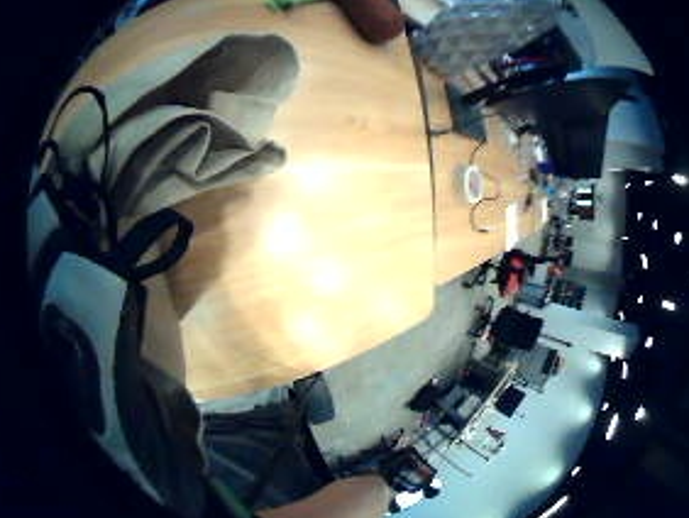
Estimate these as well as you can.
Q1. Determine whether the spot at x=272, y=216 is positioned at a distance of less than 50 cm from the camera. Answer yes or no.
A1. Yes

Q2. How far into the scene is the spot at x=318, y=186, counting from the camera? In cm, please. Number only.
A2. 24.5

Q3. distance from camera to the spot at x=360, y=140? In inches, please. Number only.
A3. 10.0

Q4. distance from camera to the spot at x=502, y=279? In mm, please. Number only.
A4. 1424

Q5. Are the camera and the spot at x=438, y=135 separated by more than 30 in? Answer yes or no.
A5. No

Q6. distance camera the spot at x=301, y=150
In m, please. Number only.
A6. 0.223

